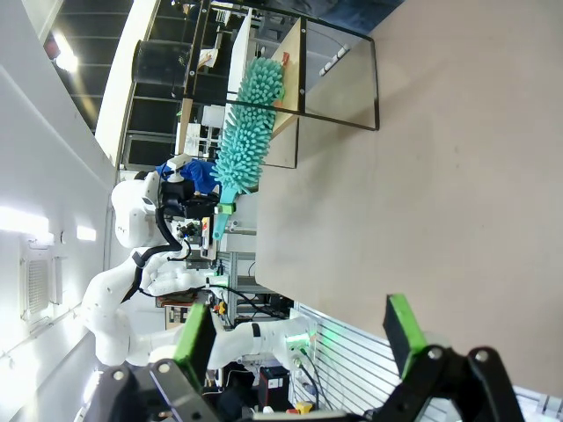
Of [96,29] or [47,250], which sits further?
[96,29]

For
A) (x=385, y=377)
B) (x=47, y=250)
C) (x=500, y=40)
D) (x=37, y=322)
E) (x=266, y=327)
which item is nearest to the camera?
(x=500, y=40)

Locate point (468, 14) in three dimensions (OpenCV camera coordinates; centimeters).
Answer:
(25.9, -28.4, 31.9)

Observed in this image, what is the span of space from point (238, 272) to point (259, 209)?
151.6 cm

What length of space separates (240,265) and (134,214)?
78.99 inches

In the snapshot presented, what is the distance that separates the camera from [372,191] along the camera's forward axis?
1.806 feet

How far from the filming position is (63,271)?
3057mm

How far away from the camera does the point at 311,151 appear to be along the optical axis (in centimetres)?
81.2

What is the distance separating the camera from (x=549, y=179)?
23.8 cm

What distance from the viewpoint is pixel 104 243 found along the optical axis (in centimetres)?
484.3

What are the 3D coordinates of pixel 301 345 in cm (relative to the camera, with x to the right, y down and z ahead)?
(6.4, 43.0, 100.9)

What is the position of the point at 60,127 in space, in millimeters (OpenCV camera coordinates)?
(-2318, -941, 2629)

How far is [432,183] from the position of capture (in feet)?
1.346

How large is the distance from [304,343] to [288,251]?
0.340m

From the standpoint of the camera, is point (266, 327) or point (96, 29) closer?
point (266, 327)

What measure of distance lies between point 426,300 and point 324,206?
0.370 m

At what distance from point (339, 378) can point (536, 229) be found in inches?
29.80

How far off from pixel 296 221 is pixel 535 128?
0.685 m

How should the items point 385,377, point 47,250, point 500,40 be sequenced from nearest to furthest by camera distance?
point 500,40 < point 385,377 < point 47,250

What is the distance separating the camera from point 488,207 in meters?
0.317

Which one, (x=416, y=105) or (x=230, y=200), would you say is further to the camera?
(x=230, y=200)

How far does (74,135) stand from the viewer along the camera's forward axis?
3.085 metres

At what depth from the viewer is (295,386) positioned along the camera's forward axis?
3.710 feet
